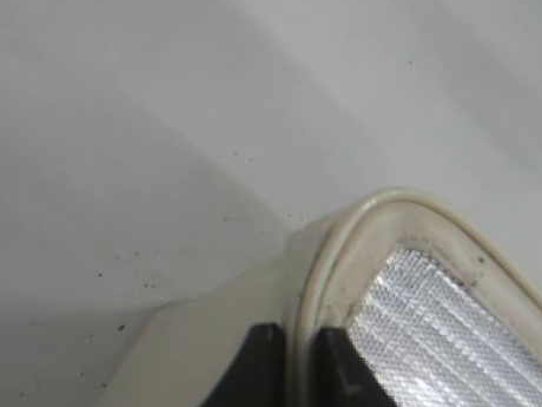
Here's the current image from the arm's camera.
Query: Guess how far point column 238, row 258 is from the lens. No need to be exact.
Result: 278 mm
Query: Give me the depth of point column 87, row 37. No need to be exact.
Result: 277 mm
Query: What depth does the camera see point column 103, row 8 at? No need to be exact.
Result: 284 mm
